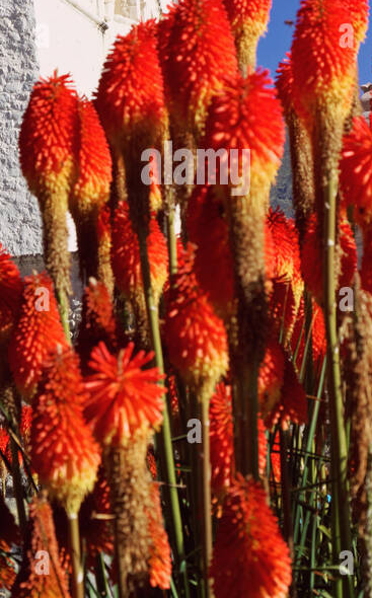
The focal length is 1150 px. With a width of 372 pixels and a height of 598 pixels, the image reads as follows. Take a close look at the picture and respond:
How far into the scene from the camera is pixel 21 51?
18392 millimetres

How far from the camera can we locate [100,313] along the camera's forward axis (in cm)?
218

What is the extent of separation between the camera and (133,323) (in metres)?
2.34

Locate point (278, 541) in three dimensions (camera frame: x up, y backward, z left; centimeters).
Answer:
(-33, -161, -13)

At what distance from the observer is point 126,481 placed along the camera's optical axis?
165 cm

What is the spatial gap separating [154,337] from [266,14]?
2.10 feet

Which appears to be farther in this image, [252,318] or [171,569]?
[171,569]

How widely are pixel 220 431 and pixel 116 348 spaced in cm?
27

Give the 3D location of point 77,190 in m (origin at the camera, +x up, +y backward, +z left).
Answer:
(0.20, -2.09, 0.20)

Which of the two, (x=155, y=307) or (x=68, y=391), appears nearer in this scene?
(x=68, y=391)

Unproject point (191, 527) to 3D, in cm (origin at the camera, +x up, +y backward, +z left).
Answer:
(-47, -241, -1)

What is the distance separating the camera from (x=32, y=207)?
17746mm

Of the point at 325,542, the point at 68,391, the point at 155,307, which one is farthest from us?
the point at 325,542

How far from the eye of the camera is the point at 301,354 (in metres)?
2.89

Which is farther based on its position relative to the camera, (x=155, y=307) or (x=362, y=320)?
(x=155, y=307)

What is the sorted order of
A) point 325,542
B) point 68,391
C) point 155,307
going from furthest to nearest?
point 325,542, point 155,307, point 68,391

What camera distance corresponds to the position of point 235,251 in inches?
66.2

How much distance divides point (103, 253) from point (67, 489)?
0.67m

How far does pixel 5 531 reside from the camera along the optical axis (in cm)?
212

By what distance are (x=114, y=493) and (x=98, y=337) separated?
0.55 meters

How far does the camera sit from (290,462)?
2495 mm

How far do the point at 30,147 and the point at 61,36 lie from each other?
59.2 ft

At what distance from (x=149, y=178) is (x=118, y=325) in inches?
19.5
